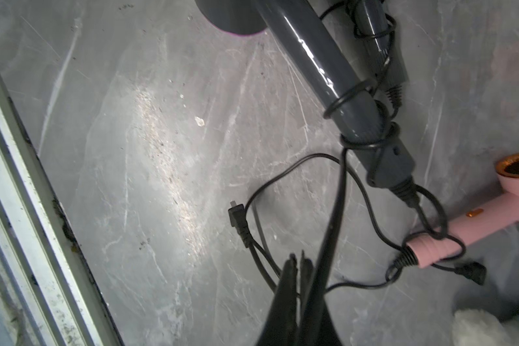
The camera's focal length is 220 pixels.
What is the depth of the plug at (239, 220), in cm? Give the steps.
Physical span: about 6.1 cm
Endpoints: (234, 201), (246, 247)
Span in pixels = sqrt((246 - 234)^2 + (247 - 201)^2) = 48 px
Distance from the camera = focal length * physical span / span in pixels = 220 * 6.1 / 48 = 28.0 cm
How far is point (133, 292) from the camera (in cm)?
29.0
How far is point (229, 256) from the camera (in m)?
0.301
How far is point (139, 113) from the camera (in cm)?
27.7
